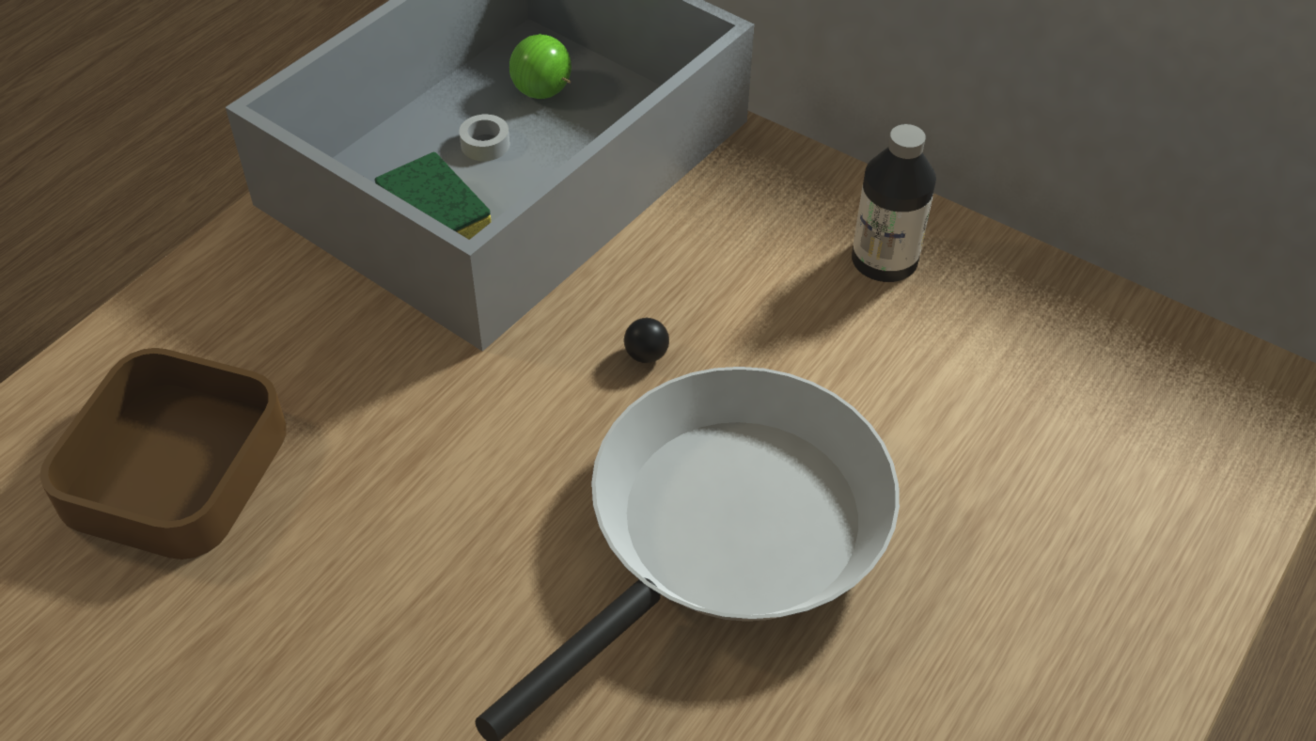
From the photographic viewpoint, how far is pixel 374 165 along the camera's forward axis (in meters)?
1.399

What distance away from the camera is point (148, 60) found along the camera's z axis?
2847 mm

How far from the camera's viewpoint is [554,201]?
4.010 ft

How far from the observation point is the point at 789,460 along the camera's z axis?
3.839ft

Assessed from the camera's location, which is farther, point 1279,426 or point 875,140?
point 875,140

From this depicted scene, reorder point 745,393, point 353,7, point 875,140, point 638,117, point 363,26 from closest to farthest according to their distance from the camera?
point 745,393 < point 638,117 < point 363,26 < point 875,140 < point 353,7

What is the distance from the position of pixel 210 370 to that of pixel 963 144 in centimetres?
92.5

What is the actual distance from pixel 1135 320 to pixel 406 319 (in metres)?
0.659

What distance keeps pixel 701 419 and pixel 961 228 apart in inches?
13.85

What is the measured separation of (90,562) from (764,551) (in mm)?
527

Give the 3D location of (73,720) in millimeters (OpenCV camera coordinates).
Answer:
(-421, 252, 1018)

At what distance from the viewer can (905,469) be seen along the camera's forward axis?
1170 mm

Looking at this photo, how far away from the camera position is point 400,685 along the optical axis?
1.039 metres

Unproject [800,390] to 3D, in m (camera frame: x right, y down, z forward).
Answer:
(0.118, 0.017, 1.175)

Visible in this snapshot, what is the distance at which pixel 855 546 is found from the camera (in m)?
1.115

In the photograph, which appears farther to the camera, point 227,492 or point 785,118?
point 785,118

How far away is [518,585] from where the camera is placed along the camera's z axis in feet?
3.592

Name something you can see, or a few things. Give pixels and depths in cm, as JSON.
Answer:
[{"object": "tray", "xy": [165, 452], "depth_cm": 117.0}, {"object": "pan", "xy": [727, 510], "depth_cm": 113.7}]
